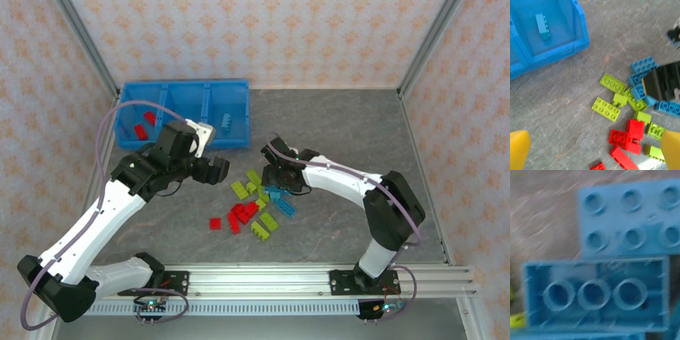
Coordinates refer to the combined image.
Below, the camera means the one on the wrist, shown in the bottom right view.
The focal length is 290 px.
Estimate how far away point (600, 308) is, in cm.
13.1
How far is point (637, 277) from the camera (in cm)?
12.7
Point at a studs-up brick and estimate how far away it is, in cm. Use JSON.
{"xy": [654, 214], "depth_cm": 12.2}
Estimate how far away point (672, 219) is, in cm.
12.1
